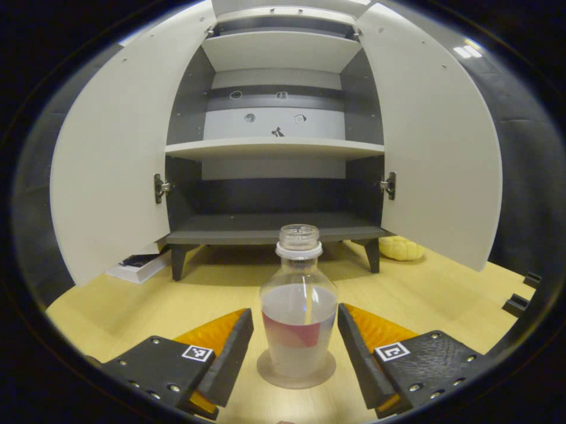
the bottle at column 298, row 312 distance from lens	0.094 meters
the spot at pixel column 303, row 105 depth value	0.560 meters
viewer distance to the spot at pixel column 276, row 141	0.313 meters
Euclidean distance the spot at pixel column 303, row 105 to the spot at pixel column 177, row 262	0.658 meters
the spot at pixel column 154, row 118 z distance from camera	0.248 meters
